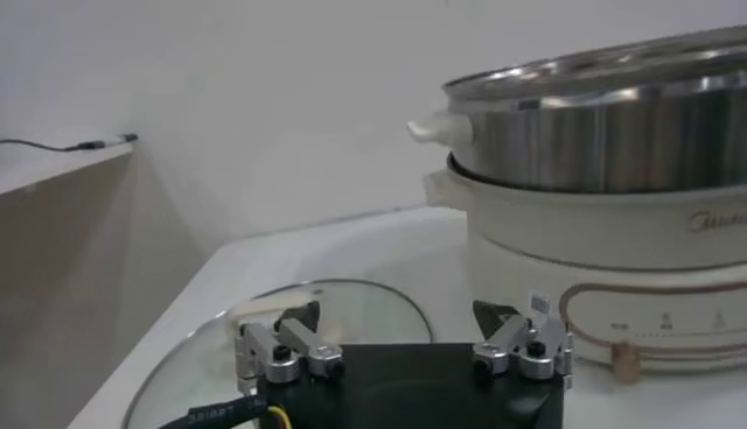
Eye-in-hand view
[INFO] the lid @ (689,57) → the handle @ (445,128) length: 16 centimetres
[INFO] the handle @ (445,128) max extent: 5 centimetres
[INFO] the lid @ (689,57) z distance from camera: 20 centimetres
